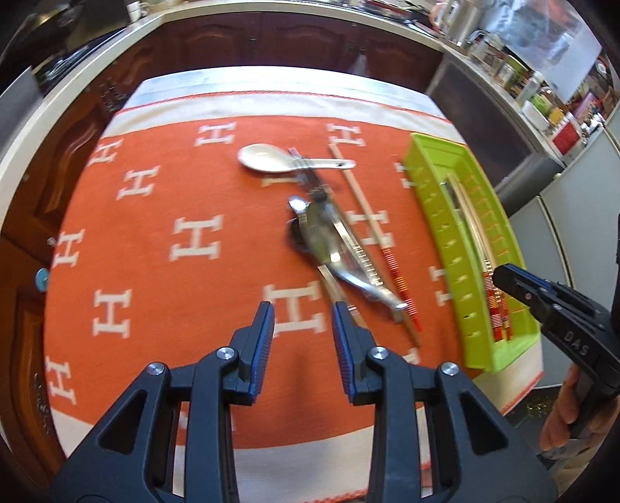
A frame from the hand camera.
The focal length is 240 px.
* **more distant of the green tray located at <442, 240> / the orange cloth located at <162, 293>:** green tray
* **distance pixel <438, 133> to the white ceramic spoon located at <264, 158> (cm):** 34.5
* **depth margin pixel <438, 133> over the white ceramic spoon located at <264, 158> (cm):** 11.8
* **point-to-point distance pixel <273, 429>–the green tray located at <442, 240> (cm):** 25.6
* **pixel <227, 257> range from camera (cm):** 20.6
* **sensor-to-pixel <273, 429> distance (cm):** 14.8
